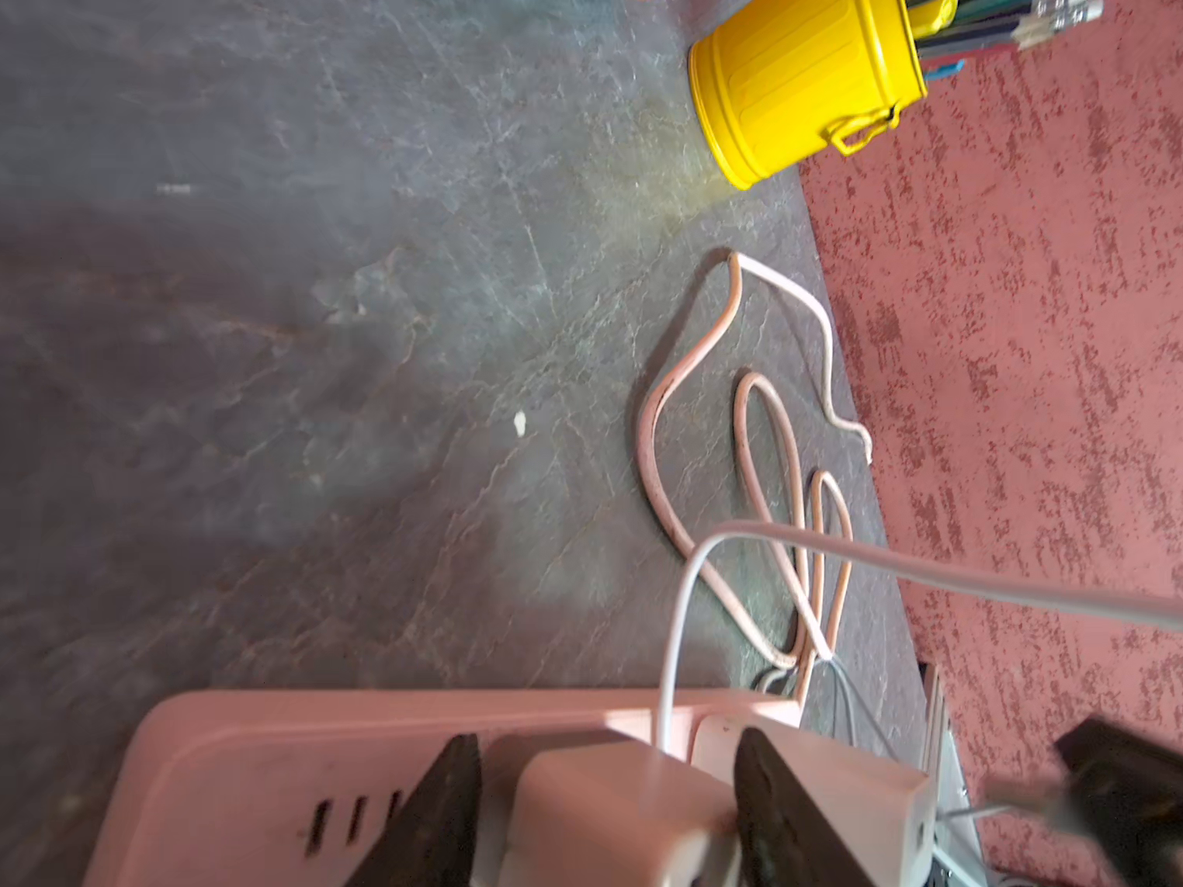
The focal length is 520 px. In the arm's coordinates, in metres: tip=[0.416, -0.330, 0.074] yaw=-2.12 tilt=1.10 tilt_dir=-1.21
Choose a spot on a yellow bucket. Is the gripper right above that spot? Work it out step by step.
Yellow bucket: at (806, 72)
Spot straight below the gripper: (423, 726)
Error right in the picture: about 0.160 m
Error up in the picture: about 0.305 m
Picture right, in the arm's axes = (cos(yaw), sin(yaw)) = (cos(-2.12), sin(-2.12)) = (-0.522, -0.853)
Picture up, in the arm's axes = (-sin(yaw), cos(yaw)) = (0.853, -0.522)
Move = error right * picture right + error up * picture up = 0.160 * (-0.522, -0.853) + 0.305 * (0.853, -0.522) = (0.177, -0.296) m
Goal = tip + move = (0.416, -0.330) + (0.177, -0.296) = (0.593, -0.626) m
Distance to move = sqrt(0.177^2 + (-0.296)^2) = 0.345 m
Lined up (within 0.02 m)? 0.345 >= 0.02, so no
